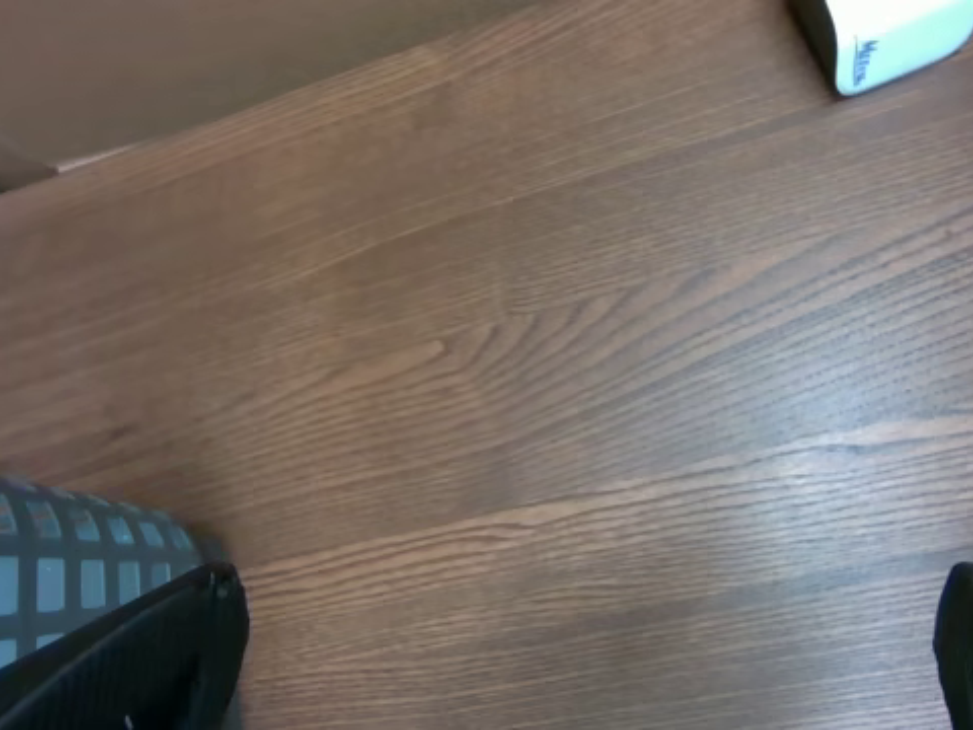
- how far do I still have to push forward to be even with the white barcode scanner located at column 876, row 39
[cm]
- Roughly 36.6 centimetres ahead of the tips.
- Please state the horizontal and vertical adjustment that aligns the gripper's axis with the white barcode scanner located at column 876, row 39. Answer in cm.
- It's 17.6 centimetres right and 7.6 centimetres up.
